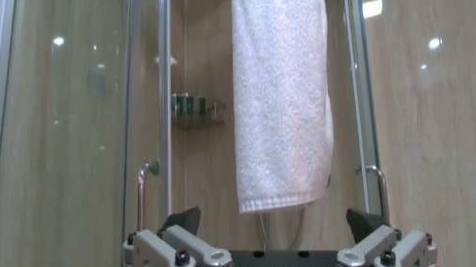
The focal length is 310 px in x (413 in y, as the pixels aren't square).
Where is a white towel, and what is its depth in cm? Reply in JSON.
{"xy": [284, 120], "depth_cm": 47.6}
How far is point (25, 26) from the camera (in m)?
0.724
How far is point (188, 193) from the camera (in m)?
1.411
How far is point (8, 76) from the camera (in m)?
0.692
